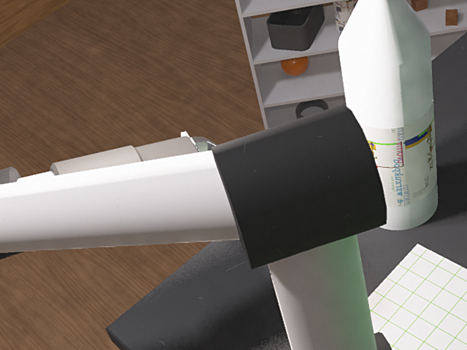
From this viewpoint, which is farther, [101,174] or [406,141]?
[406,141]

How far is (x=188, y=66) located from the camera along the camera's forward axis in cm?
284.7

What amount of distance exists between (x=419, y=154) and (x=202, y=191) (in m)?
0.428

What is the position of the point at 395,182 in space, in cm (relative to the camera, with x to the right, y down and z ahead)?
(17.2, 0.8, 90.1)

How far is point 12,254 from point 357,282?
0.349m

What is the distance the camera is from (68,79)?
2932 millimetres

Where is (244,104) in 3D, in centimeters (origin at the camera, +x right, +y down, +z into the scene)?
(3.5, -22.0, 264.7)

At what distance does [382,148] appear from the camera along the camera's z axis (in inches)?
34.21

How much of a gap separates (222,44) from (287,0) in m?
0.752

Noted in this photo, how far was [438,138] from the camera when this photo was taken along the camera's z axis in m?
1.045

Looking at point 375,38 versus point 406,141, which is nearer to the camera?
point 375,38

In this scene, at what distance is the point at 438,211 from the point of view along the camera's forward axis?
37.90 inches

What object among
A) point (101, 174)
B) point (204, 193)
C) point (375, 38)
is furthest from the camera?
point (375, 38)

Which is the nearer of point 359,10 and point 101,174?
point 101,174

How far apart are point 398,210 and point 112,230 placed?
43.7 centimetres

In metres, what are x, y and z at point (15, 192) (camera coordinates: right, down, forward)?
(-0.172, 0.014, 0.672)

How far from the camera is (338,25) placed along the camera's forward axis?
2.257 metres

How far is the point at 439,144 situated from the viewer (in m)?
1.037

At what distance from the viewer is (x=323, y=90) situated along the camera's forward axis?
7.762 ft

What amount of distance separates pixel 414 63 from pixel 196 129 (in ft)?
6.011

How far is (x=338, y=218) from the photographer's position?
0.468 meters

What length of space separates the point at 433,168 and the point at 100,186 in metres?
0.449

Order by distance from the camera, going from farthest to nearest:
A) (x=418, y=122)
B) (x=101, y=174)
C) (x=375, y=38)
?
1. (x=418, y=122)
2. (x=375, y=38)
3. (x=101, y=174)
